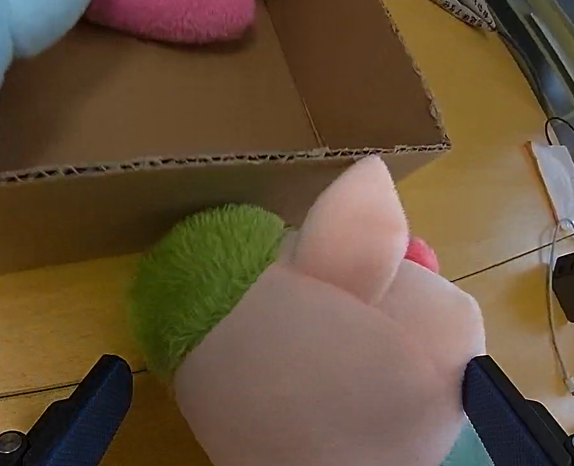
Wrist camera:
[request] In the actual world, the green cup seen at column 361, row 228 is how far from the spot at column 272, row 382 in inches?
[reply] No green cup in view, so I can't say.
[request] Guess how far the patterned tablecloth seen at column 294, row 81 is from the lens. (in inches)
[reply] I can't tell, because I don't see any patterned tablecloth.
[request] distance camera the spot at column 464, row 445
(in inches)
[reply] about 3.8 inches
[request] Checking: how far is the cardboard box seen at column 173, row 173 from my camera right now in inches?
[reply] about 3.5 inches
